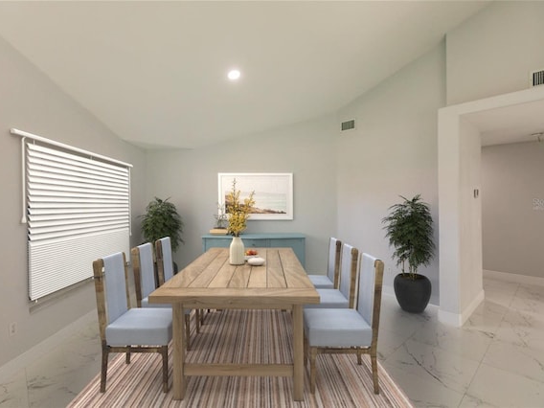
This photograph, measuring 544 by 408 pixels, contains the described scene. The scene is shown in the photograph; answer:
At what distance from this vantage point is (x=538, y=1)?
2.85 meters

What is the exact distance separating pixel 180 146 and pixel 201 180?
723 mm

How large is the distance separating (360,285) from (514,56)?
3.05 metres

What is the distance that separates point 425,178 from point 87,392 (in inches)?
171

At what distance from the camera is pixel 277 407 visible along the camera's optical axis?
1.83 m

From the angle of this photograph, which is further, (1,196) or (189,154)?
(189,154)

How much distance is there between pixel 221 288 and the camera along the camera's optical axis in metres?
1.92

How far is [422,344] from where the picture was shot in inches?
109

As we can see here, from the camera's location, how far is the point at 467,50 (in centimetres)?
327

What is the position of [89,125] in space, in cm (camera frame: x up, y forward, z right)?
(97, 324, -228)

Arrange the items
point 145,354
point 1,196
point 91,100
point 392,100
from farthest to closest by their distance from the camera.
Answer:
point 392,100 → point 91,100 → point 145,354 → point 1,196

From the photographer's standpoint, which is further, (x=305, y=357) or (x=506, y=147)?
(x=506, y=147)

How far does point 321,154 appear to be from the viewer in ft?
16.6

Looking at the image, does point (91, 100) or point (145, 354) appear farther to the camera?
point (91, 100)

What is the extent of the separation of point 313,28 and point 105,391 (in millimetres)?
3662

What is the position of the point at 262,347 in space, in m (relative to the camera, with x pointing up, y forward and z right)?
(-1.39, 2.59, -0.09)

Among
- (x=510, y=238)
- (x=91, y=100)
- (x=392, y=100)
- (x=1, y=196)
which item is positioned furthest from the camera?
(x=510, y=238)

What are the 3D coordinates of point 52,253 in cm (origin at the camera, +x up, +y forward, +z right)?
(-50, 262, -223)

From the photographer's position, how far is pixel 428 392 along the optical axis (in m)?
2.05

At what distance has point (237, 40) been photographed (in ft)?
8.56

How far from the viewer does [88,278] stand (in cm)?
314

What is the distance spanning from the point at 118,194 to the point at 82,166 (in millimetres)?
861

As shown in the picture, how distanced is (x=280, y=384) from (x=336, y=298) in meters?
0.91
